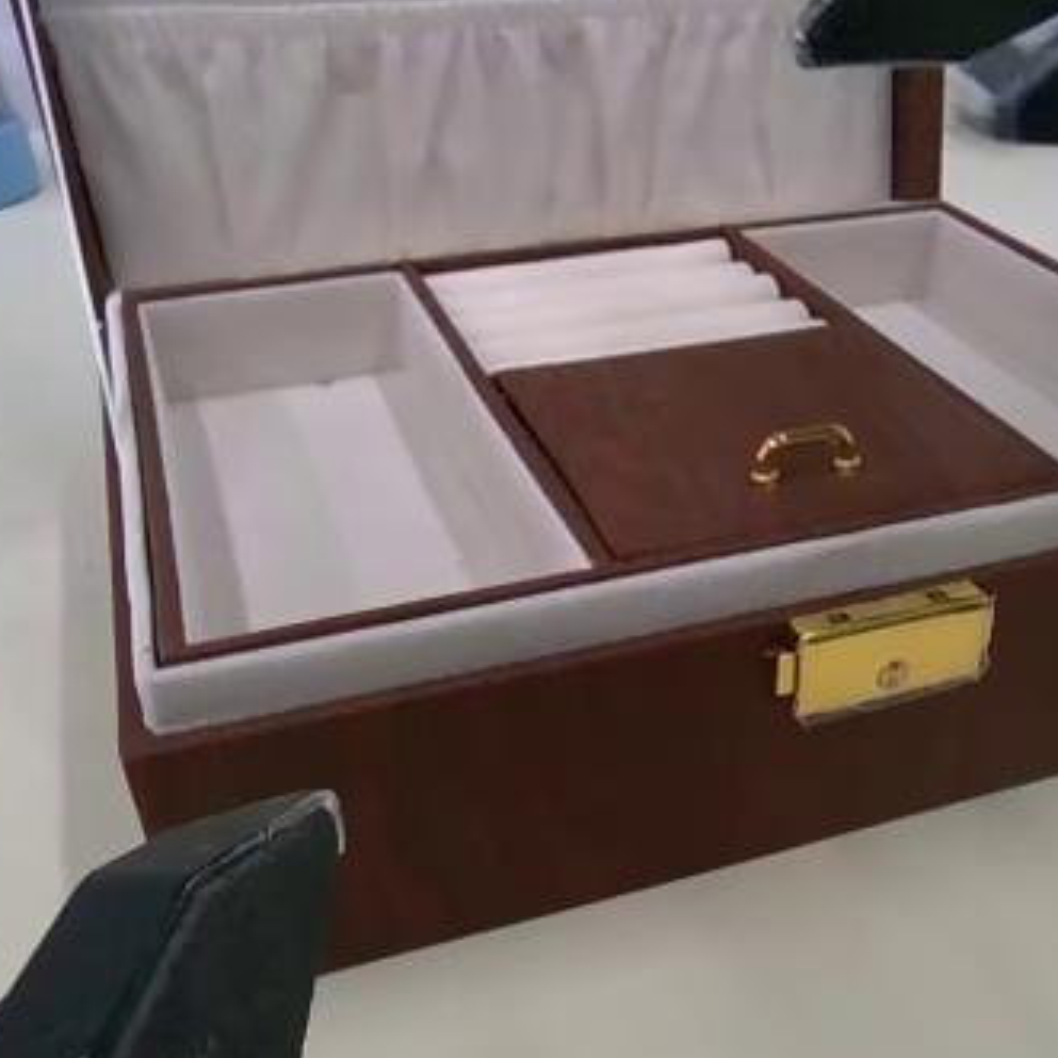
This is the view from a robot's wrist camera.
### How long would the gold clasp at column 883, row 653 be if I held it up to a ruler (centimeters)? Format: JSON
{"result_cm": 3.7}

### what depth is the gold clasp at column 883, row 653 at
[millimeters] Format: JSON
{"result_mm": 197}

